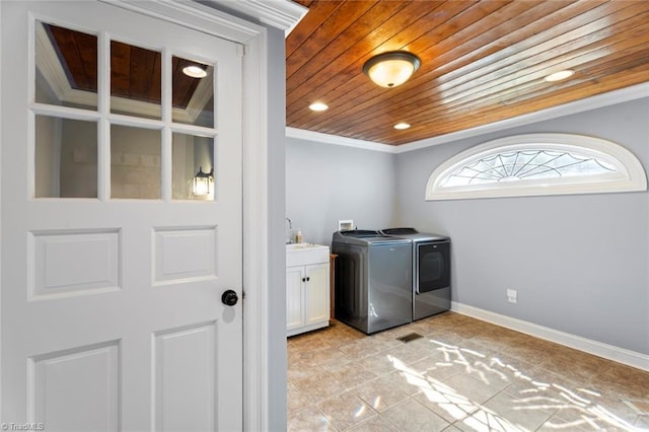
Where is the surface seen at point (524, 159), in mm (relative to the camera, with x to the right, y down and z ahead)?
(2189, -615, 3305)

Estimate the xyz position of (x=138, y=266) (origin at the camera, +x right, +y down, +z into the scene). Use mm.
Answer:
(-733, 198, 1191)

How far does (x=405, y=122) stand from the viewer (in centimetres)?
338

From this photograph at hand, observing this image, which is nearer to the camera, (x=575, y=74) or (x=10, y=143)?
(x=10, y=143)

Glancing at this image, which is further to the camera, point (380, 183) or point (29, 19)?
point (380, 183)

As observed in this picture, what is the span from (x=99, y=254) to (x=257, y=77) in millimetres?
983

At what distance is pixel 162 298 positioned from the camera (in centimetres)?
124

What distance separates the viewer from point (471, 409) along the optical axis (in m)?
2.02

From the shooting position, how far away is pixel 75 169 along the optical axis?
112cm

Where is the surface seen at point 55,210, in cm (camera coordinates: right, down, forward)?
(-95, -2, 106)

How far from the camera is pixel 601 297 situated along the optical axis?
274 centimetres

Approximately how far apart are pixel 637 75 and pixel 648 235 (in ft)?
4.20

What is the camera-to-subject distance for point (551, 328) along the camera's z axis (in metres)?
3.06

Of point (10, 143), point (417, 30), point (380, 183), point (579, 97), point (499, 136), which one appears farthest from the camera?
point (380, 183)

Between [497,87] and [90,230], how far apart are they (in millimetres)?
2816

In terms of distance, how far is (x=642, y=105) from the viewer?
249 cm

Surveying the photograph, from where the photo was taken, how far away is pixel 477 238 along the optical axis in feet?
12.0

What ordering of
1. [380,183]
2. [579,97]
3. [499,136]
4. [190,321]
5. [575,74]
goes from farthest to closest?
[380,183] → [499,136] → [579,97] → [575,74] → [190,321]

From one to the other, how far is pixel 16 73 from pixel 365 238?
2995 millimetres

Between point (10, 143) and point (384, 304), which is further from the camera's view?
point (384, 304)

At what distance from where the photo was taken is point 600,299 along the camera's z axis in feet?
9.02

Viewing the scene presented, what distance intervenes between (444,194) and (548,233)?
125 cm

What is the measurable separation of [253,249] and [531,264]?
312cm
